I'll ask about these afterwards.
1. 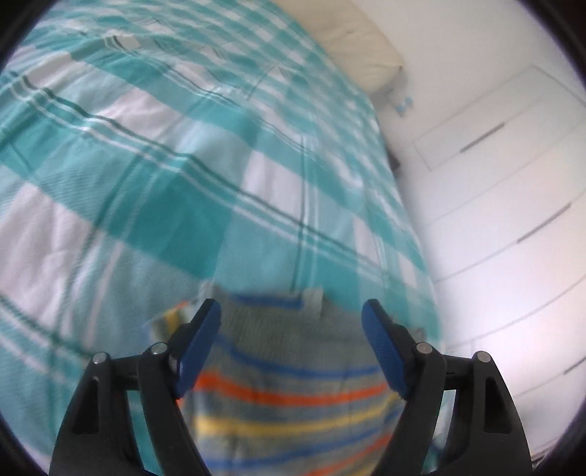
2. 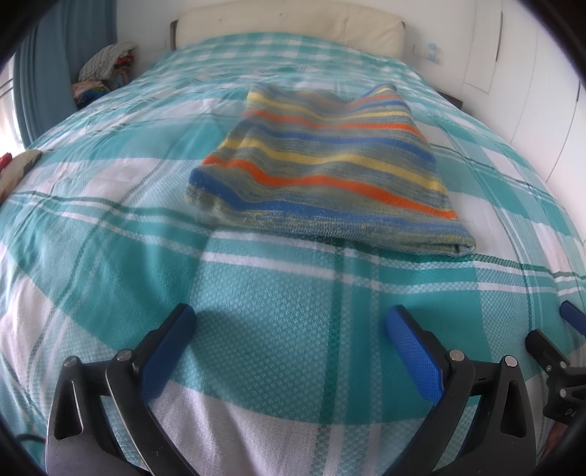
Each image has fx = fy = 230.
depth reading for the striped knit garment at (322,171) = 14.6 centimetres.
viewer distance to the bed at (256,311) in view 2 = 10.0 centimetres.
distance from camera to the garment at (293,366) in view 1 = 16.2 centimetres.
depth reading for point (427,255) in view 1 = 121.2 centimetres.
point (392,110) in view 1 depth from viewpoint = 136.8 centimetres.
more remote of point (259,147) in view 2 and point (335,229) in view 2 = Point (259,147) in view 2.
